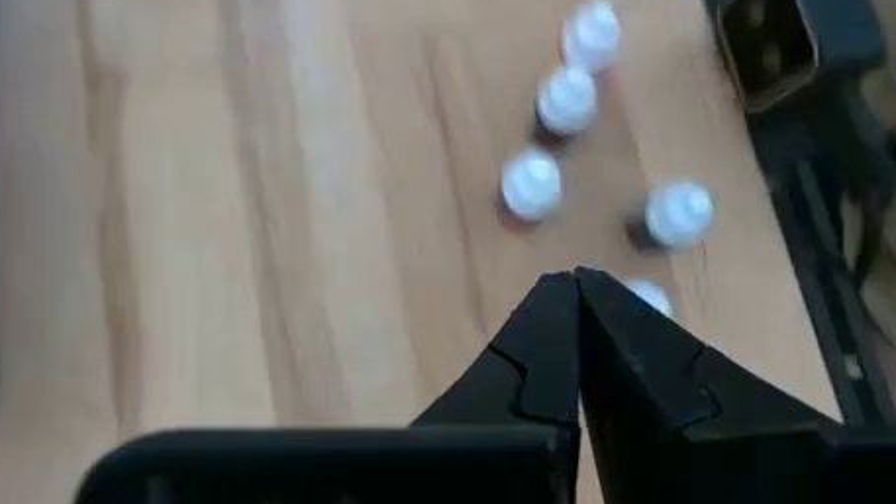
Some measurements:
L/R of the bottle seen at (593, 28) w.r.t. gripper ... Right.
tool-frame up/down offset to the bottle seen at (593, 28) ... Up by 3 centimeters.
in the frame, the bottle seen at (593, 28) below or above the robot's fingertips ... Above.
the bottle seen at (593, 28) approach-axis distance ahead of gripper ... 11 centimeters.
